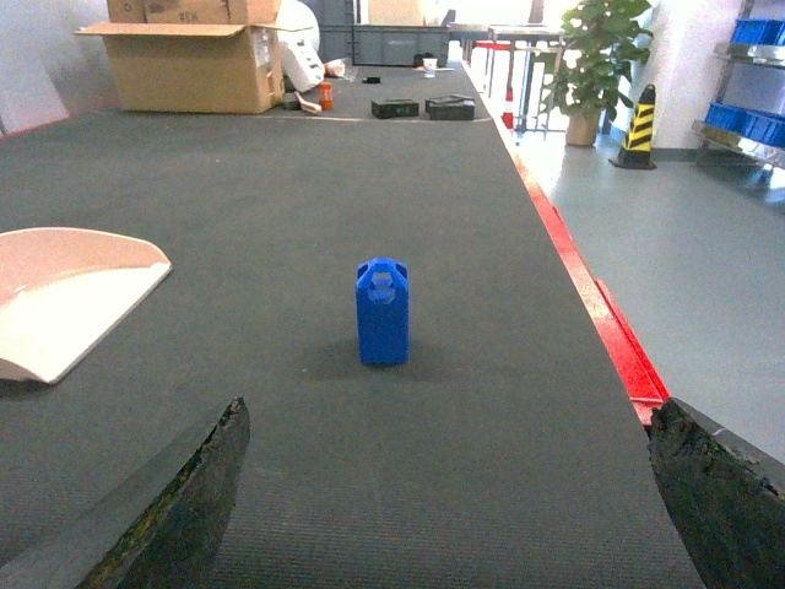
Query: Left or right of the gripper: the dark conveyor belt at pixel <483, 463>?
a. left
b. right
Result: b
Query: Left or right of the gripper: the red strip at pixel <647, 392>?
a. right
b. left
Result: a
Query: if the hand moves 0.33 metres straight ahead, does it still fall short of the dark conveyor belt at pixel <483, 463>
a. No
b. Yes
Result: a
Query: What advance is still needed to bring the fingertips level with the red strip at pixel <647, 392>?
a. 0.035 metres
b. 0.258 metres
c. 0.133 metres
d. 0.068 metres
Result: b
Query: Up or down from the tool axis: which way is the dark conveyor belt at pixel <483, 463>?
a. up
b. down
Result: b
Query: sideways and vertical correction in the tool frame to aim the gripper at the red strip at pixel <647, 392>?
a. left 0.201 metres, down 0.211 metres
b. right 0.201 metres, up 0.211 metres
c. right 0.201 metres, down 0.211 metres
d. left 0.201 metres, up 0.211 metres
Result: c
